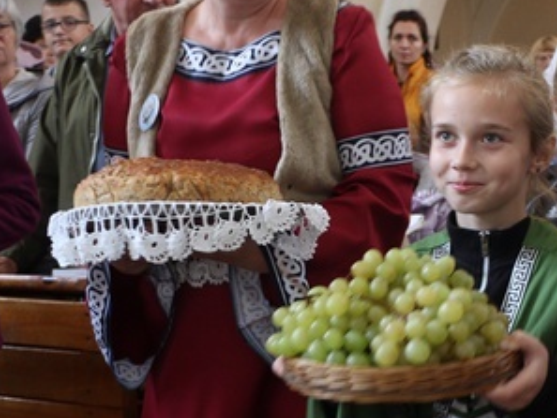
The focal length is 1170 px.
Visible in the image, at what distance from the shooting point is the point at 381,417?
5.96ft

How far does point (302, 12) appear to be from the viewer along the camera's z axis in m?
2.15

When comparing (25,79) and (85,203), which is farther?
(25,79)

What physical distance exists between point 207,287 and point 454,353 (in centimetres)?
71

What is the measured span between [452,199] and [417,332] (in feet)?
1.45

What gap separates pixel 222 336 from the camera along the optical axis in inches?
83.9

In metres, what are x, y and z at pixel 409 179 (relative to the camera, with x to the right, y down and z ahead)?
(0.24, -0.05, 2.14)

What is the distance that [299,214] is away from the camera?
1.85 m

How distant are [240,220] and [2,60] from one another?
250cm

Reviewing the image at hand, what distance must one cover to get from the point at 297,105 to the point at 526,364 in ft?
2.25

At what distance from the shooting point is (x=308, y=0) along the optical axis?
217 cm

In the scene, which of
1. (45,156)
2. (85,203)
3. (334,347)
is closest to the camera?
(334,347)

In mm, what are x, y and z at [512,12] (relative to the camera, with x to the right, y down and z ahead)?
(3208, -2703, 15974)

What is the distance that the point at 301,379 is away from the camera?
1553 mm

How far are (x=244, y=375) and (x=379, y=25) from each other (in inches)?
337

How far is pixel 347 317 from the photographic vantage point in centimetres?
161

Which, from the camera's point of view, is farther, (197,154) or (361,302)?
(197,154)

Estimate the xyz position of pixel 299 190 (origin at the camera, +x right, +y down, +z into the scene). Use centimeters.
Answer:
(4, -3, 207)

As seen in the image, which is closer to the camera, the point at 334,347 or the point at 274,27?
the point at 334,347

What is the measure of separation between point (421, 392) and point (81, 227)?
0.66 meters

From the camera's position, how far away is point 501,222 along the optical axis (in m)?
1.93

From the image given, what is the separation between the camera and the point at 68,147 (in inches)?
136

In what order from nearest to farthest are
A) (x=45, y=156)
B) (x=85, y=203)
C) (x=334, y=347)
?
(x=334, y=347) < (x=85, y=203) < (x=45, y=156)
